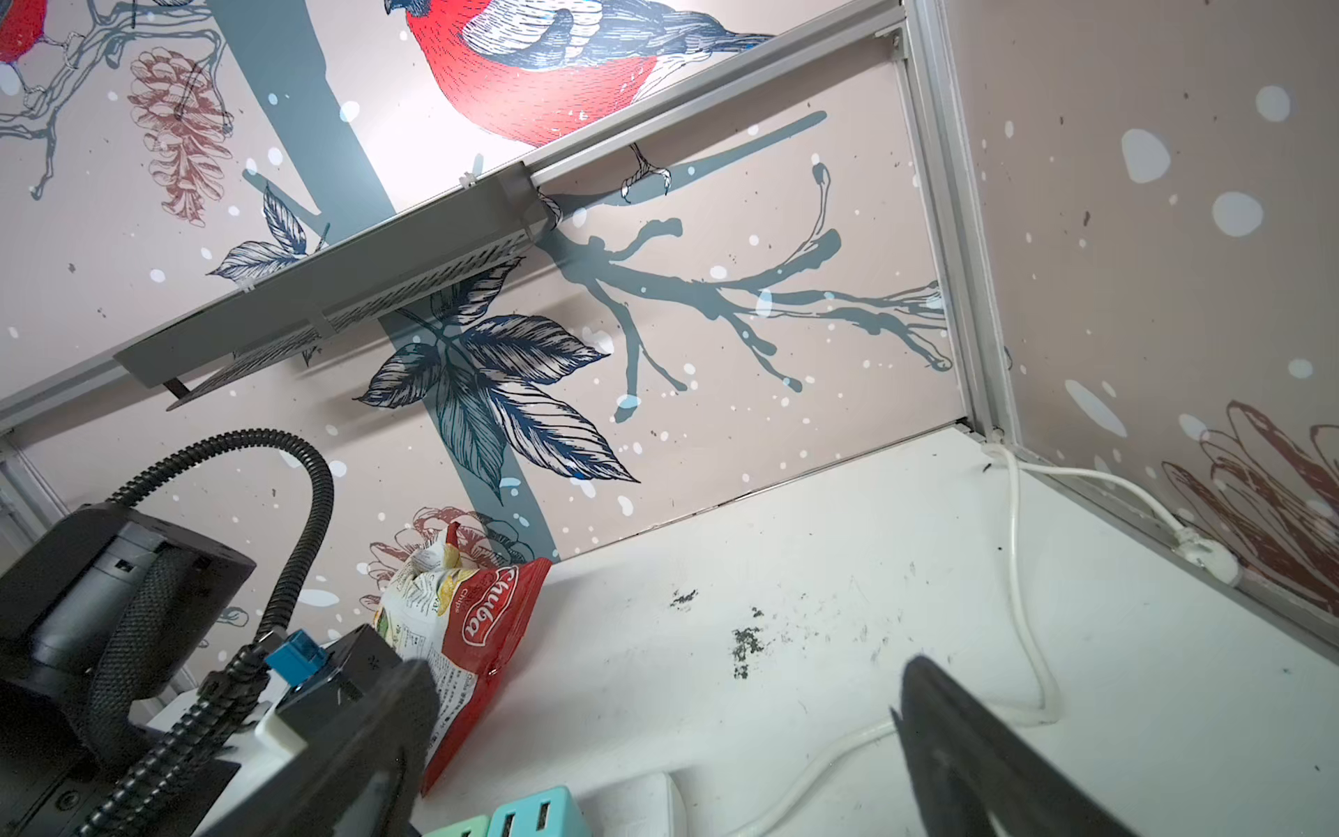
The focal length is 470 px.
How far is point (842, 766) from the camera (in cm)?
26.7
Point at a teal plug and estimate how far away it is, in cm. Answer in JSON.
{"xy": [546, 809], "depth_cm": 22.9}
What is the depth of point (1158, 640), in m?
0.26
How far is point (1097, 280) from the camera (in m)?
0.35
